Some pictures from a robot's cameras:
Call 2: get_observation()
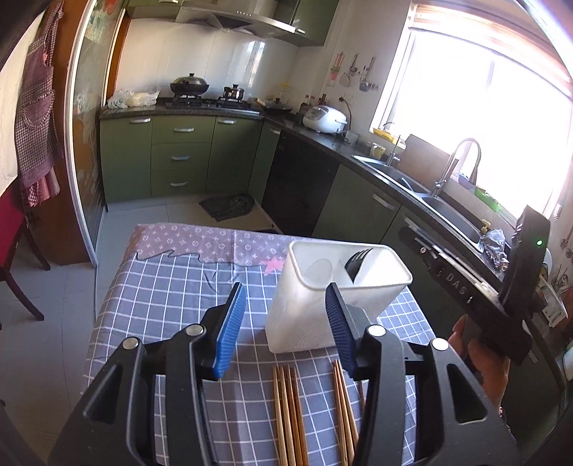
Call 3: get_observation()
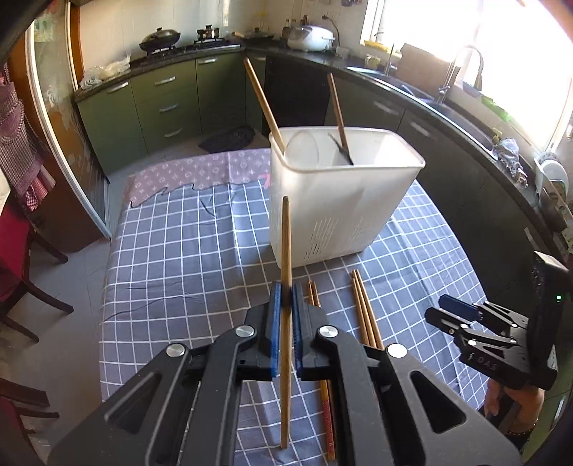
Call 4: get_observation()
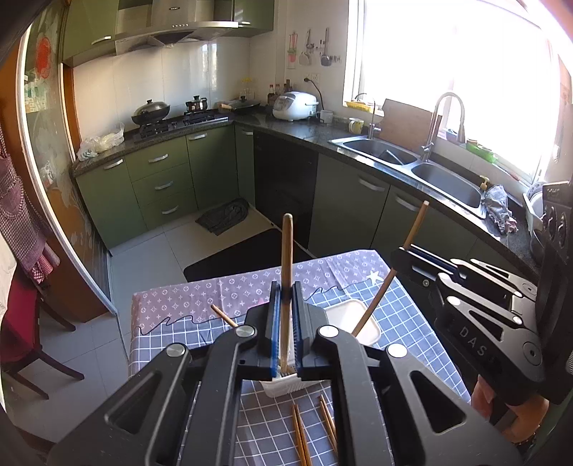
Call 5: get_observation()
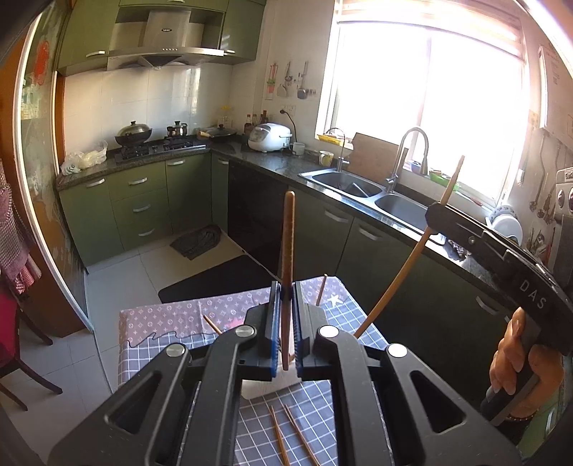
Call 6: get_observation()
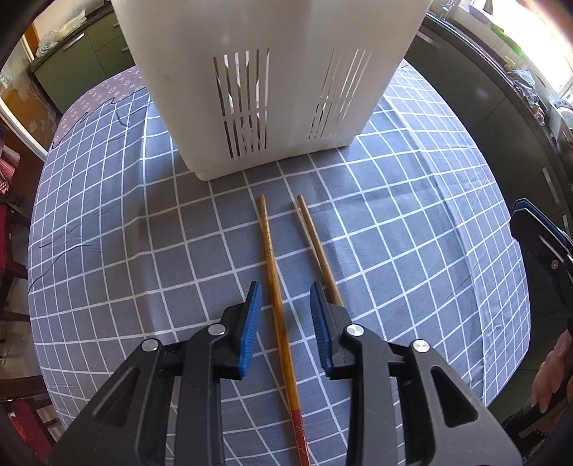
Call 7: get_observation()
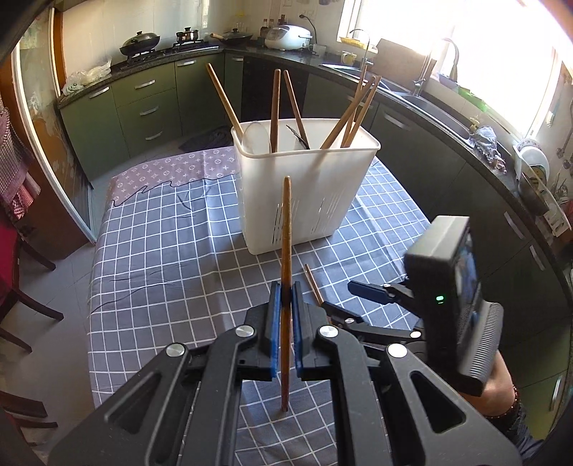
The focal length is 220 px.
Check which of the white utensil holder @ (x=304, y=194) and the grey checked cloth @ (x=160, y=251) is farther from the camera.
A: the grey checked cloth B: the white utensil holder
A: the grey checked cloth
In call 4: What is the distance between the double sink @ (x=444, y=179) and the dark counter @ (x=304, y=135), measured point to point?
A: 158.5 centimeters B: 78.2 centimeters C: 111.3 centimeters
B: 78.2 centimeters
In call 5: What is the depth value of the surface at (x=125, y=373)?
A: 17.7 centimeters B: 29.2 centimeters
B: 29.2 centimeters
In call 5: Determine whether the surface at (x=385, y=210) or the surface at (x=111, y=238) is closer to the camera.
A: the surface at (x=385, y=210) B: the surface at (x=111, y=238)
A: the surface at (x=385, y=210)
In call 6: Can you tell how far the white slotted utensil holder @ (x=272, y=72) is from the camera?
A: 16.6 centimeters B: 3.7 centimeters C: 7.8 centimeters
C: 7.8 centimeters
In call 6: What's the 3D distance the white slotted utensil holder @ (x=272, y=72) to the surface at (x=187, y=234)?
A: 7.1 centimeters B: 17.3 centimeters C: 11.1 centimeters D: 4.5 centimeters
C: 11.1 centimeters
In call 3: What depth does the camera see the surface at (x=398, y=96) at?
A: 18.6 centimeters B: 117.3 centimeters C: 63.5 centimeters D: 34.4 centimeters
C: 63.5 centimeters
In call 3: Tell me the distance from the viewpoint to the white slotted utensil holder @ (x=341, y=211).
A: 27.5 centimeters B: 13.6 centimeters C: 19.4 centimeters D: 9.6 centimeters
C: 19.4 centimeters
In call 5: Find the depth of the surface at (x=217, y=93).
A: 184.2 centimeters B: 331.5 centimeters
A: 184.2 centimeters
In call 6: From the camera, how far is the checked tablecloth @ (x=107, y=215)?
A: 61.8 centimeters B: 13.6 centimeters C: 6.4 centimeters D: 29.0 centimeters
B: 13.6 centimeters
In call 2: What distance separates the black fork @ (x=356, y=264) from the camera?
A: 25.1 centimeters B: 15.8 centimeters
A: 25.1 centimeters
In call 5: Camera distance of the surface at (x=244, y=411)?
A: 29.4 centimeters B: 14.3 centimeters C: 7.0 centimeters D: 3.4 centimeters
A: 29.4 centimeters
